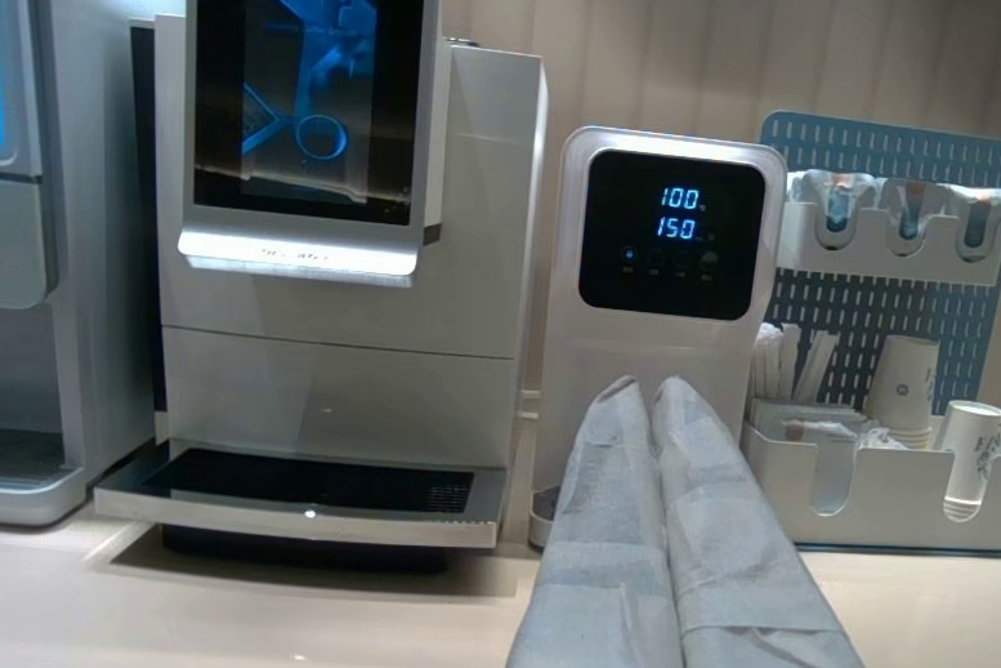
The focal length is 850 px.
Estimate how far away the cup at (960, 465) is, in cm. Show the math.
Physical size ≈ 10.9 cm
Opposite edges: (946, 512), (980, 403)
Size in pixels = √((980 − 946)² + (512 − 403)²) = 114 px
Depth = focal length × physical size ÷ size in pixels = 850 × 10.9 ÷ 114 = 81.3 cm
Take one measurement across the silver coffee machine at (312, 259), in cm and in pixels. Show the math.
Physical size ≈ 29.4 cm
Opposite edges: (159, 242), (528, 285)
Size in pixels = √((528 − 159)² + (285 − 242)²) = 371 px
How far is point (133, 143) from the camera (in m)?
0.702
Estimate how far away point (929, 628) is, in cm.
67.2
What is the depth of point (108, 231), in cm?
68.9
